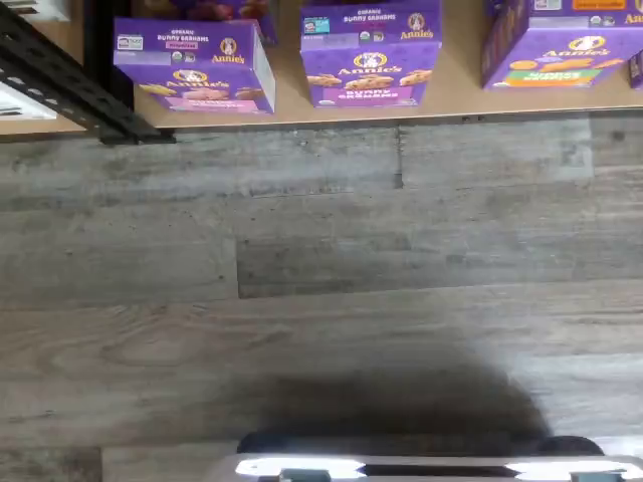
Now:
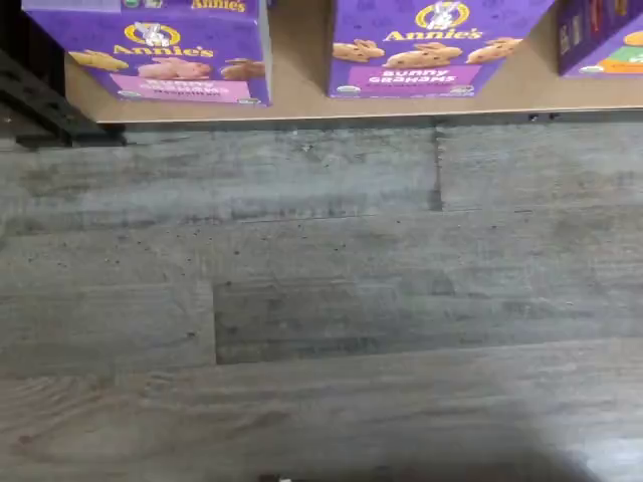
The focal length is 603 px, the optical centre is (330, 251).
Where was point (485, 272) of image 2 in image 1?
[434, 233]
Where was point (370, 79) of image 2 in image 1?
[339, 96]
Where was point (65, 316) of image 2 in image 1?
[134, 263]
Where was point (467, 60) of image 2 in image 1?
[400, 84]
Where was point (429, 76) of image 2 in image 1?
[379, 94]
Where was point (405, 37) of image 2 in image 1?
[351, 72]
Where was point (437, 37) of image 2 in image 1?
[372, 71]
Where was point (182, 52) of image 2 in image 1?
[209, 85]
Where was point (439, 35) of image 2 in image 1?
[373, 70]
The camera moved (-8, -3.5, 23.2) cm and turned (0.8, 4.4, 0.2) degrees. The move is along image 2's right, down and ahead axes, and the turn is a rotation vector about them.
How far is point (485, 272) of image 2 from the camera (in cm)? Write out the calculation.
Match in image 1: (434, 233)
Lens distortion: small
Corrected for the turn = (434, 233) rotated by (-0.8, -4.4, -0.2) degrees = (387, 241)
Disparity in x = 387 - 485 = -98 px
Pixels from centre = 387 - 330 = 57 px
Depth = (focal length · move right - pixels from centre · move ahead) / disparity = (603 · (-8) - 57 · 23.2) / (-98) = (-4824 - 1322.4) / (-98) = -6146.4 / (-98) = 62.7 cm
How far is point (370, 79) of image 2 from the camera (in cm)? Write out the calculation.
Match in image 1: (339, 96)
Lens distortion: small
Corrected for the turn = (339, 96) rotated by (-0.8, -4.4, -0.2) degrees = (292, 105)
Disparity in x = 292 - 370 = -78 px
Pixels from centre = 292 - 330 = -38 px
Depth = (focal length · move right - pixels from centre · move ahead) / disparity = (603 · (-8) - (-38) · 23.2) / (-78) = (-4824 - (-881.6)) / (-78) = -3942.4 / (-78) = 50.5 cm
